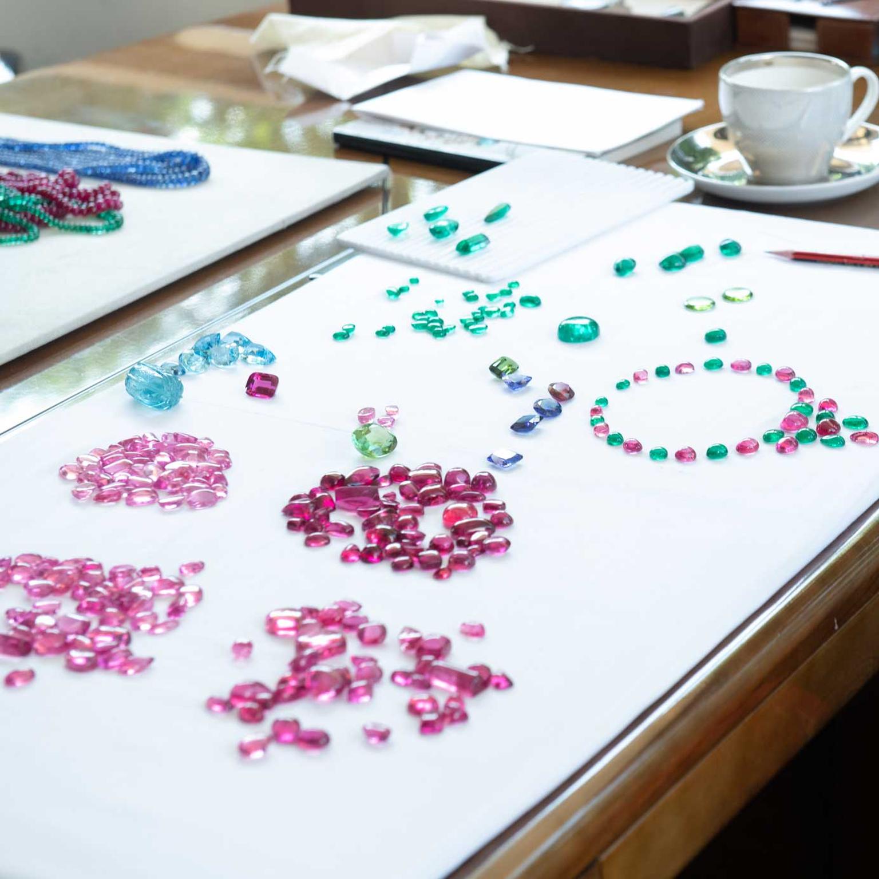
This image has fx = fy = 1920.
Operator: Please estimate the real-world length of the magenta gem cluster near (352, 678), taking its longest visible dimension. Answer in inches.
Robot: approximately 3.9 inches
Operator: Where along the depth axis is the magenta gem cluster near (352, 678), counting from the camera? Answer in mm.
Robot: approximately 650 millimetres
